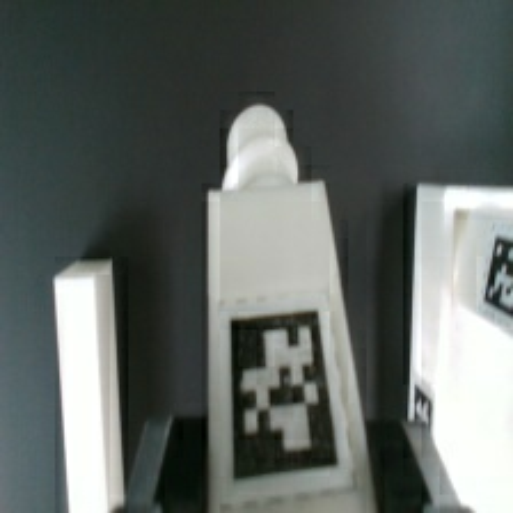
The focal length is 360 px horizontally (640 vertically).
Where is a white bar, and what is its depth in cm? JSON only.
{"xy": [85, 379], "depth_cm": 19.6}
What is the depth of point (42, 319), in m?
0.218
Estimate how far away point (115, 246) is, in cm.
21.9
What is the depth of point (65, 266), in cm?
21.8
